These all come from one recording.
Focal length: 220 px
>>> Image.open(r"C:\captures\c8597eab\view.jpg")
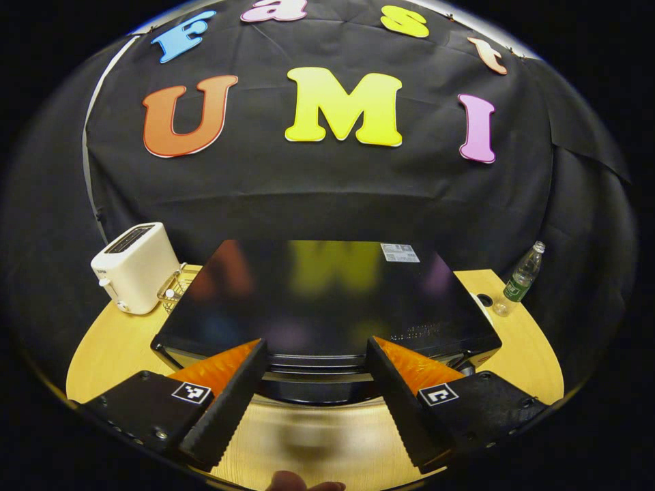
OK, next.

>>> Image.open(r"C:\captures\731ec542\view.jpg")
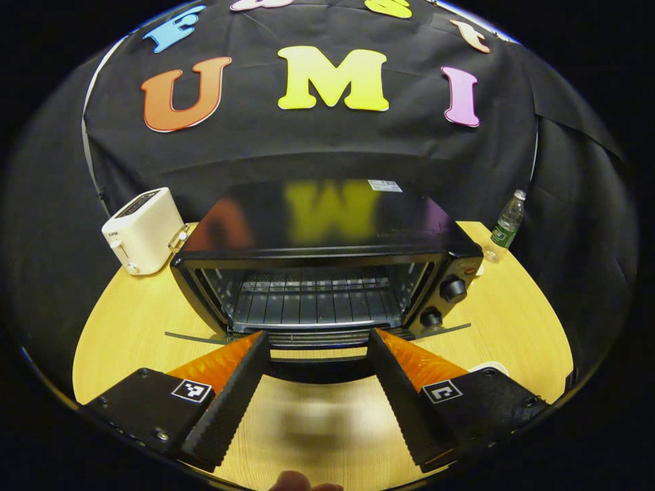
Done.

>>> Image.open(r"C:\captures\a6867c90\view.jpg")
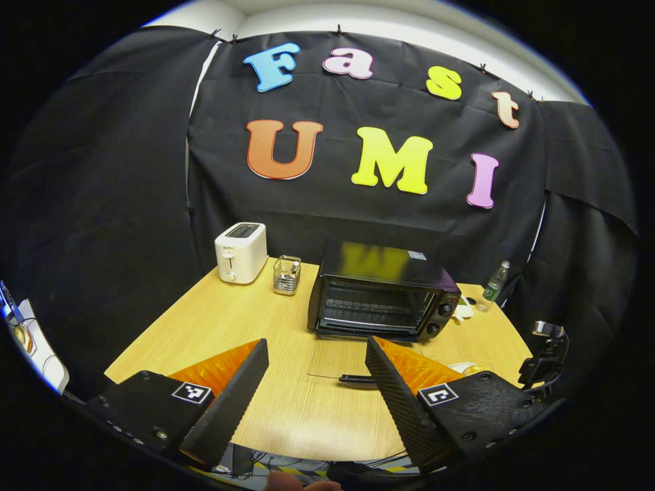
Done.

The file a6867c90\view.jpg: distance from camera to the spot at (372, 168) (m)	0.839
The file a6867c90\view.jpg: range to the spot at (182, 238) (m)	0.817
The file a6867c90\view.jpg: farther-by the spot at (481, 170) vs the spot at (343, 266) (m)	0.301
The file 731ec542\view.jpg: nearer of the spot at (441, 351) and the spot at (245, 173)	spot at (441, 351)
